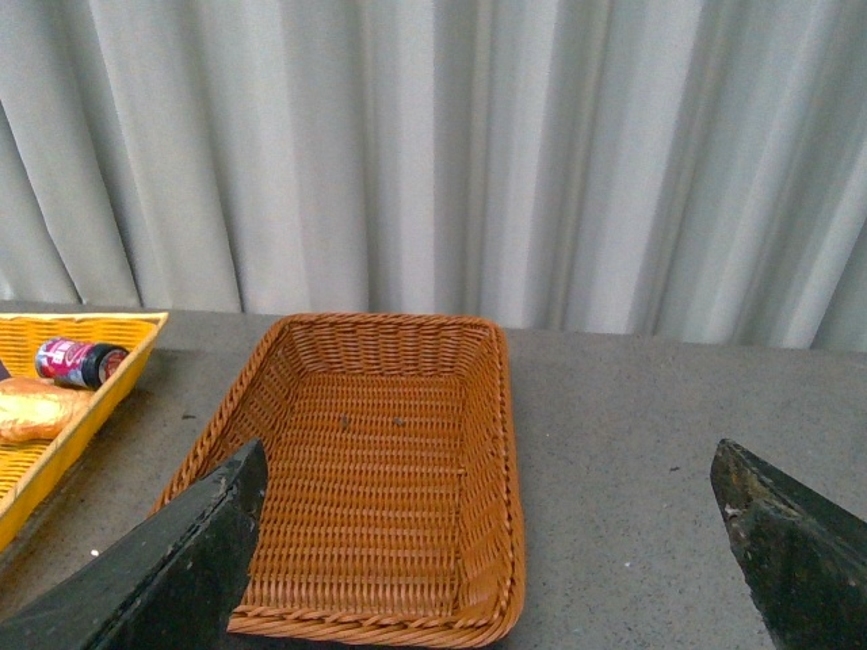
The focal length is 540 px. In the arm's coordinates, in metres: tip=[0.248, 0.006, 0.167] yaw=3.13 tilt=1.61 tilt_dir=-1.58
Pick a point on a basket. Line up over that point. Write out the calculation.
Basket: at (377, 412)
Spot straight below the gripper: below the picture
Gap right in the picture ≈ -0.069 m
Gap up in the picture ≈ 0.351 m
Picture right, in the arm's axes = (cos(yaw), sin(yaw)) = (cos(3.13), sin(3.13)) = (-1.000, 0.012)
Picture up, in the arm's axes = (-sin(yaw), cos(yaw)) = (-0.012, -1.000)
Move = gap right × picture right + gap up × picture up = -0.069 × (-1.000, 0.012) + 0.351 × (-0.012, -1.000) = (0.065, -0.352) m
Goal = tip + move = (0.248, 0.006) + (0.065, -0.352) = (0.313, -0.346) m
Length of the move = √(0.065² + (-0.352)²) = 0.358 m
Lined up to begin with (within 0.02 m)? 0.358 ≥ 0.02, so no
